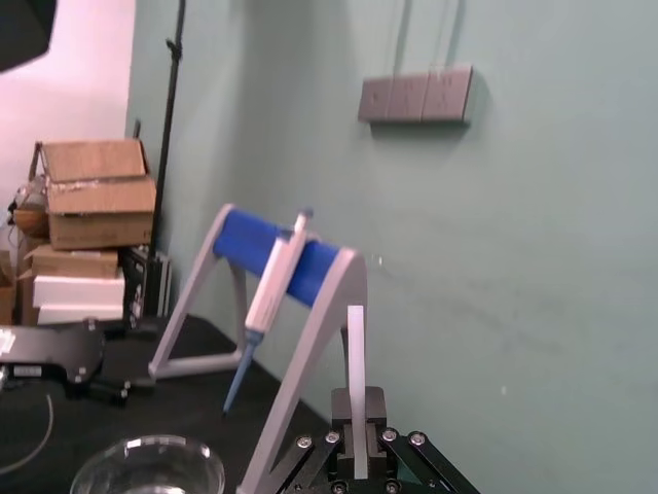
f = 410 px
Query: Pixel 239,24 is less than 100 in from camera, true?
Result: yes
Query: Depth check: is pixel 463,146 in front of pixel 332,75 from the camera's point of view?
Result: yes
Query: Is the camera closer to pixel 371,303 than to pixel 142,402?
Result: no
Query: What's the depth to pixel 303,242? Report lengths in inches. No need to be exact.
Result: about 18 in
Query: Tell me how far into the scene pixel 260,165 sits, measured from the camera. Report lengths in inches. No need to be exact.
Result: about 49 in
